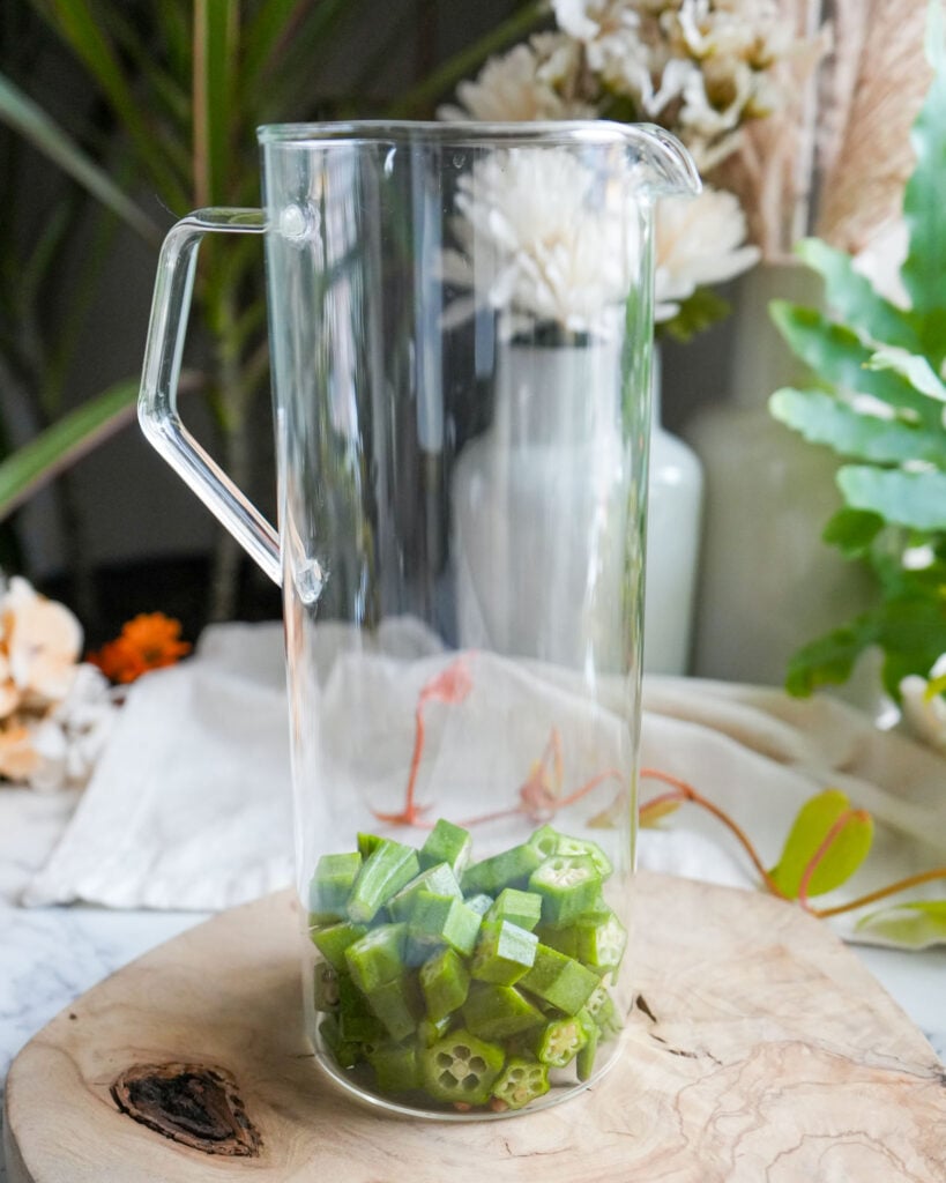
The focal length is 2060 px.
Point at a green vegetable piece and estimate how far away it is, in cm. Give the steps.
Position in the image: (570, 847)
Endpoints: (534, 834), (610, 863)
Size in pixels = √((610 − 534)² + (863 − 834)²) = 81 px
Physical size ≈ 2.2 cm
Distance = focal length × physical size / size in pixels = 2060 × 2.2 / 81 = 56.0 cm
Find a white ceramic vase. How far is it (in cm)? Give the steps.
Position in the image: (764, 510)
Endpoints: (764, 265), (767, 684)
Size in pixels = √((767 − 764)² + (684 − 265)²) = 419 px
Physical size ≈ 16.4 cm
Distance = focal length × physical size / size in pixels = 2060 × 16.4 / 419 = 80.6 cm
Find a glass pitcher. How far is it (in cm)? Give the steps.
Position in the image: (453, 583)
Endpoints: (439, 129), (475, 1116)
Size in pixels = √((475 − 439)² + (1116 − 129)²) = 988 px
Physical size ≈ 25.5 cm
Distance = focal length × physical size / size in pixels = 2060 × 25.5 / 988 = 53.2 cm
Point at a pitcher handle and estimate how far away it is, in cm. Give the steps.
Position in the image: (166, 386)
Endpoints: (174, 227), (273, 581)
Size in pixels = √((273 − 174)² + (581 − 227)²) = 368 px
Physical size ≈ 9.6 cm
Distance = focal length × physical size / size in pixels = 2060 × 9.6 / 368 = 53.7 cm
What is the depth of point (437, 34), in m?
0.989
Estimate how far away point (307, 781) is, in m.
0.566
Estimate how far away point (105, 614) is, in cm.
107.6
